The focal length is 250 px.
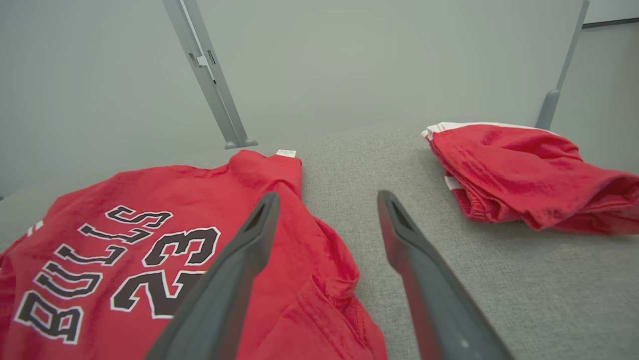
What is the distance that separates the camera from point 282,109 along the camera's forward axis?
738 millimetres

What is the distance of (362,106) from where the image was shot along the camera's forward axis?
28.82 inches

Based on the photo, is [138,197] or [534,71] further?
[534,71]

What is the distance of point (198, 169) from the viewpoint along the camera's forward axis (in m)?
0.357

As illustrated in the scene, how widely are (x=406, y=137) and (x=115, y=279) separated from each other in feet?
1.265

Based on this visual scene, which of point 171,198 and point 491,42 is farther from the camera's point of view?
point 491,42

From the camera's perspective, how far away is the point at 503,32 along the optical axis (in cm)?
61.6

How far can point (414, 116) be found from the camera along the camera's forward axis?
29.21 inches

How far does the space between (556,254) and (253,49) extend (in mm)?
705

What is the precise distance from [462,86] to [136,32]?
0.894 m

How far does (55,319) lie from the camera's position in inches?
7.21

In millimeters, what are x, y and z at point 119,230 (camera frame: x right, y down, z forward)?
(-217, 55, 264)

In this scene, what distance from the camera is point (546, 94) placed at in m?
0.706

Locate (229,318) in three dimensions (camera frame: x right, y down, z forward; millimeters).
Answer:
(-22, 35, 61)

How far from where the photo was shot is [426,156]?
31.9 centimetres

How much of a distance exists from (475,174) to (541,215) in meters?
0.059

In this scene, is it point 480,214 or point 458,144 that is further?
point 458,144
